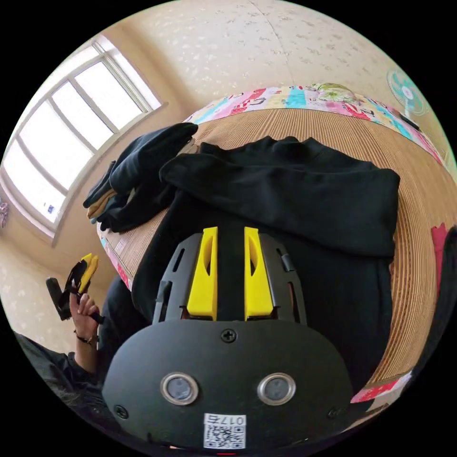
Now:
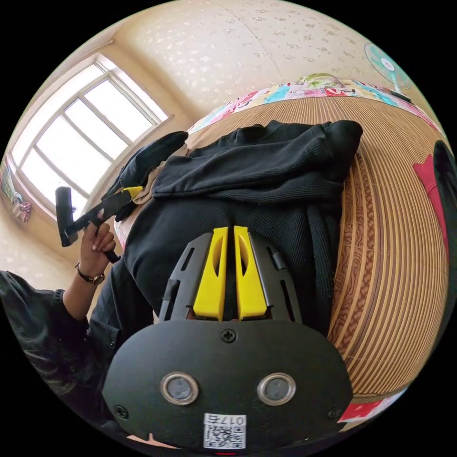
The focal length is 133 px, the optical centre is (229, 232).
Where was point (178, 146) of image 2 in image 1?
[184, 142]
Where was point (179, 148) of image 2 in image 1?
[186, 144]
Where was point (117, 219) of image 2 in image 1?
[103, 227]
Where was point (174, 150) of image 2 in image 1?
[182, 147]
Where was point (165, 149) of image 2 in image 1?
[171, 145]
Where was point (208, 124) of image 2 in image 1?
[214, 118]
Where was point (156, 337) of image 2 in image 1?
on the gripper
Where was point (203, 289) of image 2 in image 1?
moved
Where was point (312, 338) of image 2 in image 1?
on the gripper
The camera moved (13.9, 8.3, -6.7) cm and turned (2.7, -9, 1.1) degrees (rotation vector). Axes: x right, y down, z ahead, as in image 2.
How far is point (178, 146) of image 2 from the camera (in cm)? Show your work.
Same point in image 1: (184, 142)
Lens distortion: too large to triangulate
Estimated depth: about 52.0 cm
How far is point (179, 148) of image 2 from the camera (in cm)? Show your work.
Same point in image 1: (186, 144)
Lens distortion: too large to triangulate
Estimated depth: about 53.3 cm
